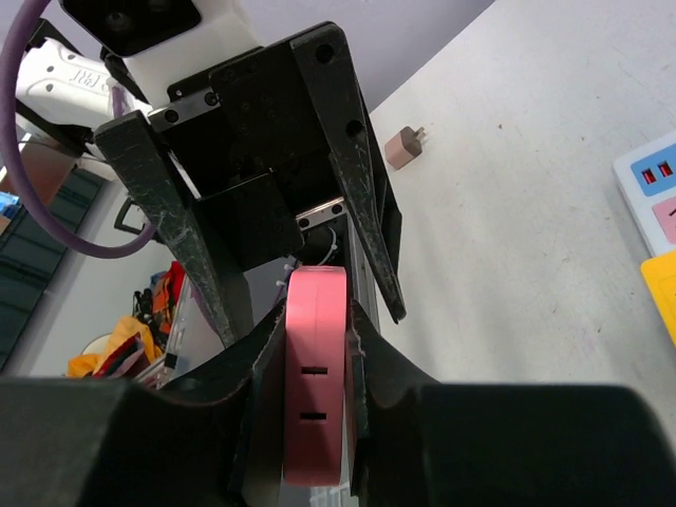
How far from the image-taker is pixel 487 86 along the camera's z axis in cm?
52.4

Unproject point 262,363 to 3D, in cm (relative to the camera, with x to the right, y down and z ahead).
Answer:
(-1.6, 2.1, 8.5)

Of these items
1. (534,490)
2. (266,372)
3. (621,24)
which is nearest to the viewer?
(534,490)

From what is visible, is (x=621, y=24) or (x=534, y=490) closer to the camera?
(x=534, y=490)

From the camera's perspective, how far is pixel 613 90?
1.261ft

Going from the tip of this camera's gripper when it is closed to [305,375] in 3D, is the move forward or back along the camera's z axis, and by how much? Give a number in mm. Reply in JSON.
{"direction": "back", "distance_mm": 41}

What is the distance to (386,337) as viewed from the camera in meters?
0.46

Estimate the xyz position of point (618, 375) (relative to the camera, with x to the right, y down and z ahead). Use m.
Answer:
(0.191, 0.079, 0.278)

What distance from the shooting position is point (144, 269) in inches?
75.95

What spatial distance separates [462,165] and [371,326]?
1.394 ft

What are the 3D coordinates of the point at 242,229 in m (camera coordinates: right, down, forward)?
(-0.050, -0.016, 0.215)

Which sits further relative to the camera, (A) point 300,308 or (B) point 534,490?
(A) point 300,308

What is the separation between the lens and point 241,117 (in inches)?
7.18

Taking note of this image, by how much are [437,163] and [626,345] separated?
315 mm

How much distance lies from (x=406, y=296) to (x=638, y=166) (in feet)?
0.80

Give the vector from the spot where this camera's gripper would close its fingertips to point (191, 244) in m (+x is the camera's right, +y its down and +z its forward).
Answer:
(-0.056, -0.023, 0.026)

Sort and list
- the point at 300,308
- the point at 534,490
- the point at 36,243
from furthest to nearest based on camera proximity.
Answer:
the point at 36,243 > the point at 300,308 > the point at 534,490

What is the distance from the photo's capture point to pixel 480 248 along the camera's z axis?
415mm

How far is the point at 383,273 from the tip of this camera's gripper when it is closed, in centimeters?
3.1

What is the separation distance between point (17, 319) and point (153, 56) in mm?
2662

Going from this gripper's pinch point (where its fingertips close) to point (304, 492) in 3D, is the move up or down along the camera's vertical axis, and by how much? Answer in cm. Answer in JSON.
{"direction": "down", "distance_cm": 23.2}

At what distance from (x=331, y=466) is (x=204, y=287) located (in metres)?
0.10

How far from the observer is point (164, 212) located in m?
0.18

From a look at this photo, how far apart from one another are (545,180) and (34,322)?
8.210 ft

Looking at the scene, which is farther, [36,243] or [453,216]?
[36,243]

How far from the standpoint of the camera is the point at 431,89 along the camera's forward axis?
2.032 feet

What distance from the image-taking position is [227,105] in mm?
177
